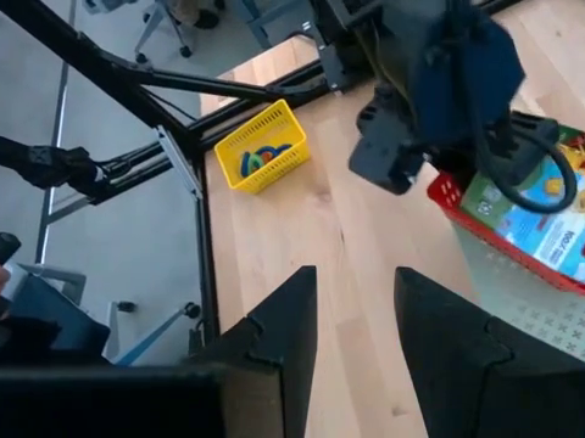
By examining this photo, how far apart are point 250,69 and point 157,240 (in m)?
1.295

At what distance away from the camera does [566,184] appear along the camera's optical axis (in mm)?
249

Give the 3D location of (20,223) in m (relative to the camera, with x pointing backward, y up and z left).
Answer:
(-2.533, -0.026, 1.652)

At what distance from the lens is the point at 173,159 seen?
0.741m

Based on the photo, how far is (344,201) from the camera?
0.622m

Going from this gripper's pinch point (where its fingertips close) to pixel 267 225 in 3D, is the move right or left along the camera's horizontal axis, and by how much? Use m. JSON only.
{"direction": "left", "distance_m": 0.060}

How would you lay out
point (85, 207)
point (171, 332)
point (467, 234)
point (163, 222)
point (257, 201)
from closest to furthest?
point (467, 234) → point (257, 201) → point (171, 332) → point (163, 222) → point (85, 207)

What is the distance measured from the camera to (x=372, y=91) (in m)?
0.682

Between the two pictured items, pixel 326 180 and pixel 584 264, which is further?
pixel 326 180

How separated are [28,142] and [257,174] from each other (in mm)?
2806

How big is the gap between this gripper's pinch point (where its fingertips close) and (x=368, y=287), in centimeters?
45.7

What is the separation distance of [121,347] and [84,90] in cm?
190.7

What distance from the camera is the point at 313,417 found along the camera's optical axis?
514mm

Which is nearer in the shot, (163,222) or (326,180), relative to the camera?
(326,180)

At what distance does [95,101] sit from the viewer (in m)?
2.698

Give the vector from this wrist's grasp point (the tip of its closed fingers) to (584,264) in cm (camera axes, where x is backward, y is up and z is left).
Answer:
(-13.8, -1.2, -17.4)

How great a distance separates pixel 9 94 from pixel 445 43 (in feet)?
12.883

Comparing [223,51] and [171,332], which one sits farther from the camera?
[223,51]

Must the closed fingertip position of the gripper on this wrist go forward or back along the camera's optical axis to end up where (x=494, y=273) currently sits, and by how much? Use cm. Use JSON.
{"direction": "forward", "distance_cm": 25.0}

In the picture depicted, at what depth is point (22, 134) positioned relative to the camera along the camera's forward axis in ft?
9.530

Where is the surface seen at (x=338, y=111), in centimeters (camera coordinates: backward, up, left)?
(-69.8, 19.1, -8.2)

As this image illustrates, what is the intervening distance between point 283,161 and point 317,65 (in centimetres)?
21.5

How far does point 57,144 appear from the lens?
2.684 metres

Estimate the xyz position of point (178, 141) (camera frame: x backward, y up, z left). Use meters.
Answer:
(-0.769, 0.147, 0.214)

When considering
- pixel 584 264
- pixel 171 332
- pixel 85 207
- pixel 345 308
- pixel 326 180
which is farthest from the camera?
pixel 85 207

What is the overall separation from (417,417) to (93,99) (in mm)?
2894

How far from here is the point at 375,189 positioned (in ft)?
1.983
